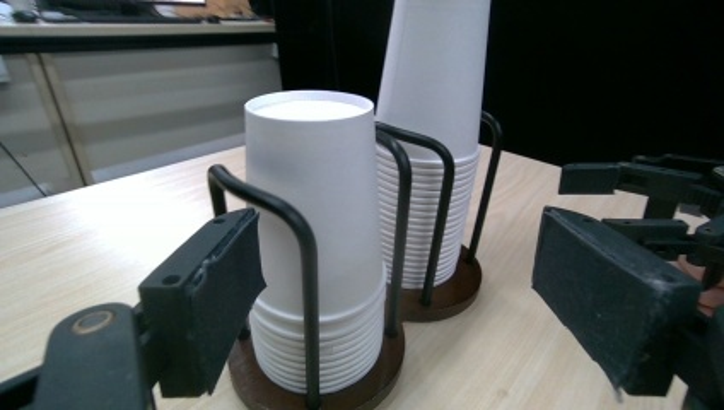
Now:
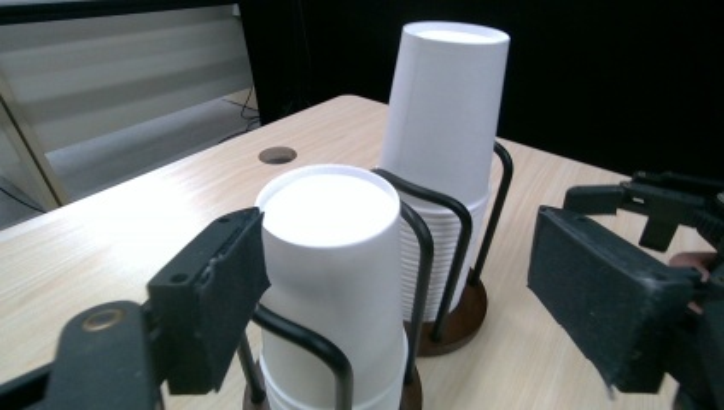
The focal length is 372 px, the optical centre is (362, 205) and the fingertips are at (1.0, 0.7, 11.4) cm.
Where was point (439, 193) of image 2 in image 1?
[424, 136]
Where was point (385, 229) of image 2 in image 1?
[354, 116]
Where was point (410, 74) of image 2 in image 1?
[399, 30]
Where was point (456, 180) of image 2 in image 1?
[442, 127]
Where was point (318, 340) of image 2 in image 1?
[291, 212]
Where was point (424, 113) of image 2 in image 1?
[412, 64]
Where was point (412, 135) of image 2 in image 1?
[401, 86]
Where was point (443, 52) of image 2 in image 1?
[427, 6]
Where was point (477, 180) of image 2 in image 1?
[463, 132]
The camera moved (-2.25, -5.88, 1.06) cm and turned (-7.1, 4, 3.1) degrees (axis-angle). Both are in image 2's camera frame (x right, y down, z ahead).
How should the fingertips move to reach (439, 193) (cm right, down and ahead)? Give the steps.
Same point in image 1: (424, 136)
Lens distortion: small
Without the rotation = (424, 136) rotated by (7.1, -4, -3.1) degrees = (394, 85)
Disparity in y = 85 − 193 = -108 px
Pixels from centre = 85 − 205 = -120 px
Depth = (focal length × move down − pixels from centre × move ahead) ÷ disparity = (372 × (-5.88) − (-120) × 1.06) ÷ (-108) = (-2187.36 − (-127.2)) ÷ (-108) = -2060.16 ÷ (-108) = 19.1 cm
Right of the camera = (x − centre x) × depth ÷ focal length = (439 − 362) × 19.1 ÷ 372 = 4.0 cm
Down from the camera = (y − centre y) × depth ÷ focal length = (193 − 205) × 19.1 ÷ 372 = -0.6 cm
Offset = (right, down, depth) − fingertips = (4.0, -0.6, 19.1) − (1.0, 0.7, 11.4) = (3.0, -1.3, 7.7) cm
Between the fingers? no
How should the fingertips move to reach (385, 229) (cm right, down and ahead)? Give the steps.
Same point in image 1: (354, 116)
Lens distortion: small
Without the rotation = (354, 116) rotated by (7.1, -4, -3.1) degrees = (321, 66)
Disparity in y = 66 − 229 = -163 px
Pixels from centre = 66 − 205 = -139 px
Depth = (focal length × move down − pixels from centre × move ahead) ÷ disparity = (372 × (-5.88) − (-139) × 1.06) ÷ (-163) = (-2187.36 − (-147.34)) ÷ (-163) = -2040.02 ÷ (-163) = 12.5 cm
Right of the camera = (x − centre x) × depth ÷ focal length = (385 − 362) × 12.5 ÷ 372 = 0.8 cm
Down from the camera = (y − centre y) × depth ÷ focal length = (229 − 205) × 12.5 ÷ 372 = 0.8 cm
Offset = (right, down, depth) − fingertips = (0.8, 0.8, 12.5) − (1.0, 0.7, 11.4) = (-0.2, 0.1, 1.1) cm
Between the fingers? maybe
